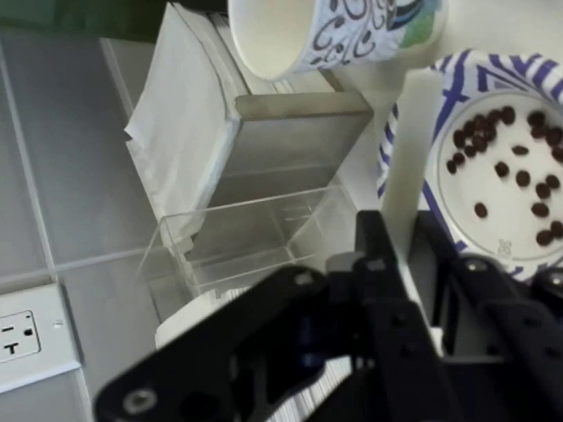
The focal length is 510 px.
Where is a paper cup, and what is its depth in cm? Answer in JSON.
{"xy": [334, 3], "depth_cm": 25.4}
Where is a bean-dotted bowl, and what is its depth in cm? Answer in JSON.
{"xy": [487, 83], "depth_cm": 28.3}
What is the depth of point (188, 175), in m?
0.38
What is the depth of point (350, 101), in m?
0.38
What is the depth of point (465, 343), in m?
0.12
